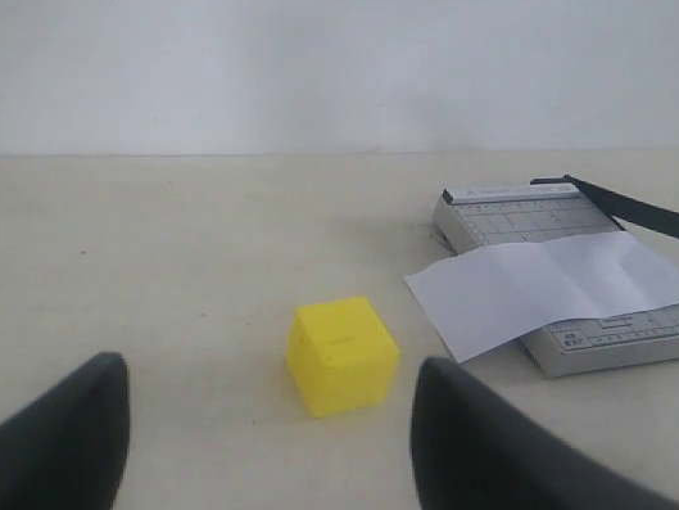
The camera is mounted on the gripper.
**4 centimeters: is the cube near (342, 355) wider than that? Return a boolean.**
True

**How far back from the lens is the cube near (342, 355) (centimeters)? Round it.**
Roughly 44 centimeters

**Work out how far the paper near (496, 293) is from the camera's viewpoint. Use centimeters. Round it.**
Roughly 56 centimeters

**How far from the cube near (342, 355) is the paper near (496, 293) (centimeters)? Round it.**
Roughly 20 centimeters

